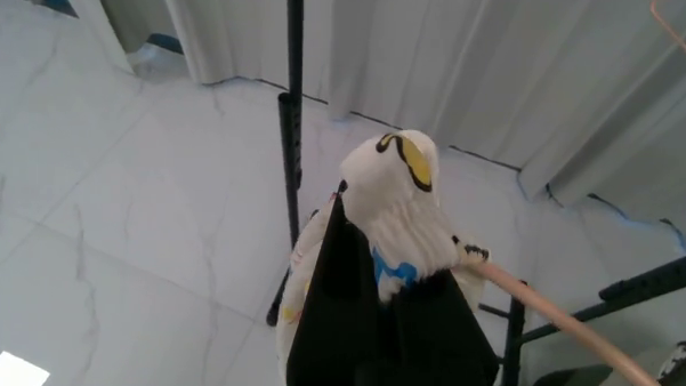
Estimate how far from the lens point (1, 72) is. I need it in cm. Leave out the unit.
147.6
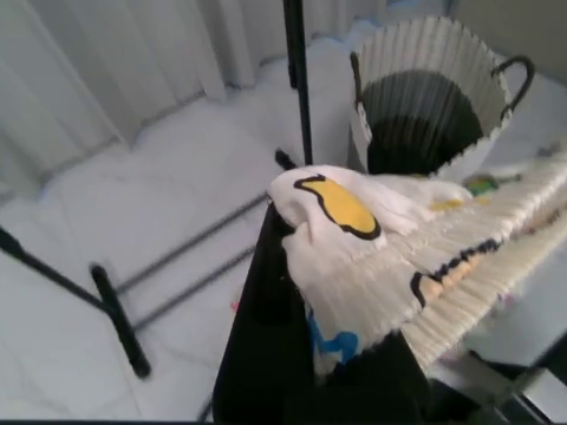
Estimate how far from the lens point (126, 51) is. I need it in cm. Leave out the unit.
128.4
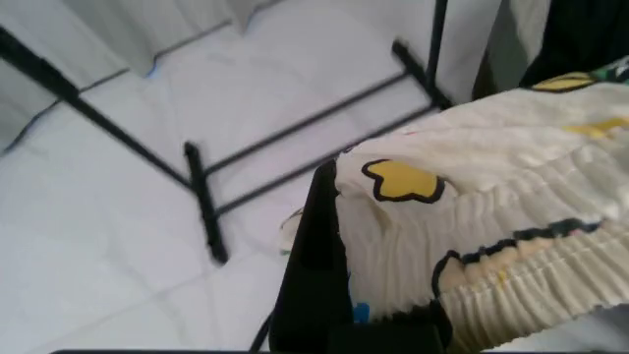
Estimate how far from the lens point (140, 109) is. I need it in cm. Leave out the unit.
113.9
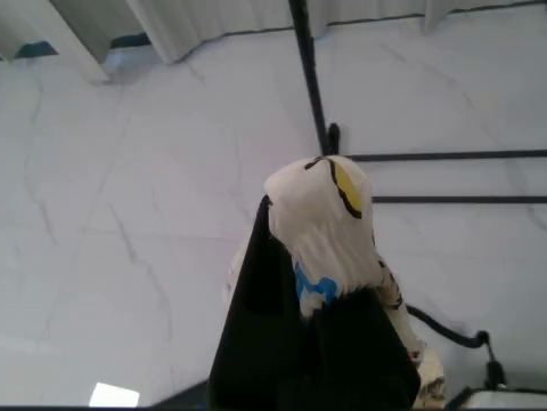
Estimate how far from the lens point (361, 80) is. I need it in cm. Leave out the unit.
130.0
